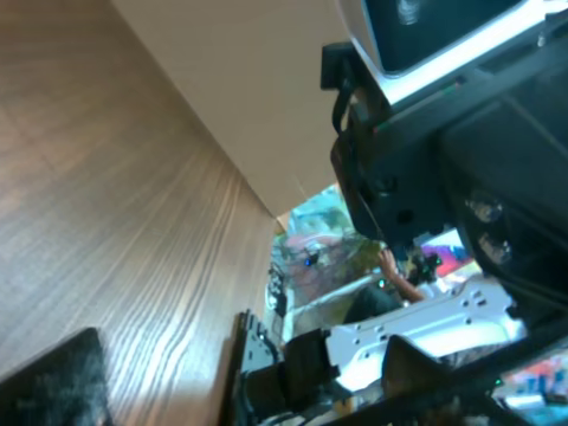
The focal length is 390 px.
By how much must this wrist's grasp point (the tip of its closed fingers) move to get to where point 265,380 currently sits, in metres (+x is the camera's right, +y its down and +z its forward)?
(-0.014, 0.182, 0.398)

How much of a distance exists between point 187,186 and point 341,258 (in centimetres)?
216.3

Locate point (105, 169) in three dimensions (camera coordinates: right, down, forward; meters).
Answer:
(-0.247, -0.060, 0.511)

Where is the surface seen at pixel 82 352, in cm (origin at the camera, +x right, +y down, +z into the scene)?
(-4.3, 3.0, 7.8)

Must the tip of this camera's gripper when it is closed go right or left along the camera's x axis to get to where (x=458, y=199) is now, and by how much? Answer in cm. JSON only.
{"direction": "right", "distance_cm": 6.5}

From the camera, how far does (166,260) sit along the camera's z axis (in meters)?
0.53

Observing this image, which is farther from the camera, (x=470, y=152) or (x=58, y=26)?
(x=58, y=26)

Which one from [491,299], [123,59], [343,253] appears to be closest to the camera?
[491,299]

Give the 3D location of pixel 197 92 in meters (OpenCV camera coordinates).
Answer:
(-0.195, -0.268, 0.843)

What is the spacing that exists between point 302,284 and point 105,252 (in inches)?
96.83

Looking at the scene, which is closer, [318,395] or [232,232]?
[318,395]

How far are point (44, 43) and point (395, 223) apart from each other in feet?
1.94

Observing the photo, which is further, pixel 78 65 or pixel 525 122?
pixel 78 65

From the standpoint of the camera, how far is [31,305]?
331mm

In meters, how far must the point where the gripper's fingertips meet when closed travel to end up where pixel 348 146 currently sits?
0.08

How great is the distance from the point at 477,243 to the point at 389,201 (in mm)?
31

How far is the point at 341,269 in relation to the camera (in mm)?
2741

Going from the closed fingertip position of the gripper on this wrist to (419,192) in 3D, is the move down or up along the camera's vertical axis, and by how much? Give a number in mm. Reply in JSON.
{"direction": "up", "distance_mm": 41}

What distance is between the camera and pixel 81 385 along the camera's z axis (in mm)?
78

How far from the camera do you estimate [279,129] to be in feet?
2.89

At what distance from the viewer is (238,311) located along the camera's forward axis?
2.078 feet

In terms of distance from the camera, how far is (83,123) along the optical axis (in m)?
0.51

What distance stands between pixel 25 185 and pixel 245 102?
54.9 centimetres

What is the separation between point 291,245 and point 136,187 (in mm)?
2314

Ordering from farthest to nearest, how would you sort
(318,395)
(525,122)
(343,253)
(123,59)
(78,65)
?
(343,253) > (123,59) > (78,65) > (318,395) > (525,122)

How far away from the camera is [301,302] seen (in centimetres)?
277.9

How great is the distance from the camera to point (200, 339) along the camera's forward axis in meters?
0.52
